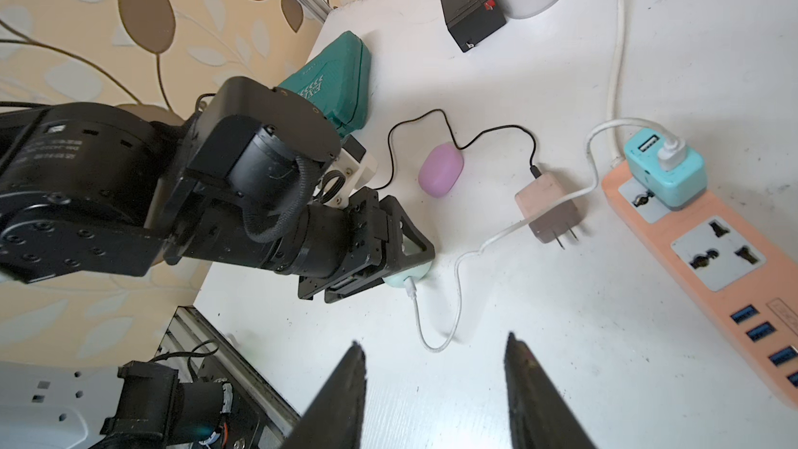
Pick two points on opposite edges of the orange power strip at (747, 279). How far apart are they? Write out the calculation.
Physical size ≈ 5.4 cm
Opposite edges: (712, 321), (776, 246)
Size in pixels = √((776 - 712)² + (321 - 246)²) = 99 px
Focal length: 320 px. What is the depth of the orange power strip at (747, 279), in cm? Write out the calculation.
Distance = focal length × physical size / size in pixels = 320 × 5.4 / 99 = 17.5 cm
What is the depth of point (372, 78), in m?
0.584
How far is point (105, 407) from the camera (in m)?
0.327
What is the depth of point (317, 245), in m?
0.261
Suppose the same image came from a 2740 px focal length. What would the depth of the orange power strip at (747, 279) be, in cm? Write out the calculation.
Distance = focal length × physical size / size in pixels = 2740 × 5.4 / 99 = 149.5 cm
